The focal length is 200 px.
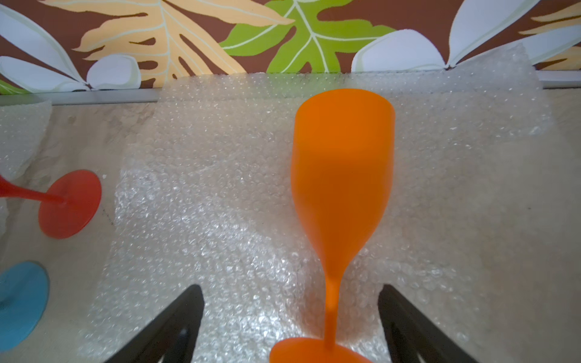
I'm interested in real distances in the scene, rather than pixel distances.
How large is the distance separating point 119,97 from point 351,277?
0.38 meters

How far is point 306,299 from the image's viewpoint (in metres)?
0.18

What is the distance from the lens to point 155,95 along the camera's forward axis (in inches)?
11.46

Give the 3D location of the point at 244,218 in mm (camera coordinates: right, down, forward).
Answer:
(-45, 36, 206)

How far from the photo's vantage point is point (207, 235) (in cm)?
20.5

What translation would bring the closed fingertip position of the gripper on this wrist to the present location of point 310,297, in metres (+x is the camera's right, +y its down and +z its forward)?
(0.018, 0.044, 0.083)

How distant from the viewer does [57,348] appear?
0.619 feet

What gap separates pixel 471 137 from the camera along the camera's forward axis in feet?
0.68

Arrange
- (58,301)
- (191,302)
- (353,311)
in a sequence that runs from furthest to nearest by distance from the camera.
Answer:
(58,301)
(353,311)
(191,302)

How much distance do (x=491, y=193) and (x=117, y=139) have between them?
0.41 m

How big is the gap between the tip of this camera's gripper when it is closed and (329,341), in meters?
0.07

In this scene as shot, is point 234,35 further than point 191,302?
Yes

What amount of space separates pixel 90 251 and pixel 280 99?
25.8 centimetres

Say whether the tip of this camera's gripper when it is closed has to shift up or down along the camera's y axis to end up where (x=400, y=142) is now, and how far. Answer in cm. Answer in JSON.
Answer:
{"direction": "up", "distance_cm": 8.8}

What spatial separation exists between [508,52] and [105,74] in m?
0.51

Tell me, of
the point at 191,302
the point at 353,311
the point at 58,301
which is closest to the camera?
the point at 191,302

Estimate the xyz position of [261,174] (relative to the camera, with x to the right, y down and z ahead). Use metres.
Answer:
(-0.029, -0.006, 0.219)

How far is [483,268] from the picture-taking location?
17.0 cm

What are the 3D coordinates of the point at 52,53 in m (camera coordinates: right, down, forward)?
(-0.305, -0.153, 0.262)

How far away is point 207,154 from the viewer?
0.768ft

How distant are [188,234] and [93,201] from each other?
0.409ft

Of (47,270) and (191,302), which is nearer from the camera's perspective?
(191,302)

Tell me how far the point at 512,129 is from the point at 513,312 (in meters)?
0.16

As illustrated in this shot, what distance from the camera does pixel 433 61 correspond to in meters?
0.24

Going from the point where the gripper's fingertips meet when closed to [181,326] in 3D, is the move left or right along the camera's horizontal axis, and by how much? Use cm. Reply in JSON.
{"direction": "left", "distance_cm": 4.2}

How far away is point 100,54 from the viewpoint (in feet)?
0.84

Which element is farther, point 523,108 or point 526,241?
point 523,108
